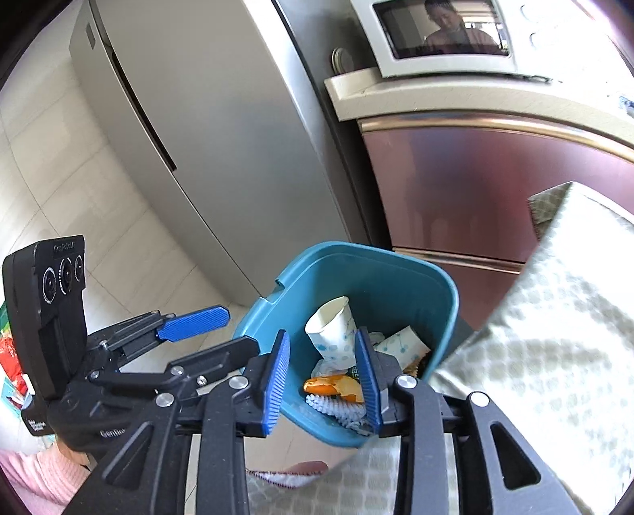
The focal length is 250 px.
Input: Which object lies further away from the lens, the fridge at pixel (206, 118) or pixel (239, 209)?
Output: I'd go with pixel (239, 209).
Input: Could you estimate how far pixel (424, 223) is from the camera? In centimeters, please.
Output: I'd say 49.9 centimeters.
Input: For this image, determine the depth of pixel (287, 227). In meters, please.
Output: 0.584 meters from the camera.
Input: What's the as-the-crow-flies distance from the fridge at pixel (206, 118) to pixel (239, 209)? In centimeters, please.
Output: approx 26.5 centimeters
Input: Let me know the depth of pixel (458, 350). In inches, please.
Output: I'd estimate 4.7 inches.
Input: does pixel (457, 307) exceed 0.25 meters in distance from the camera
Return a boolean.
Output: False
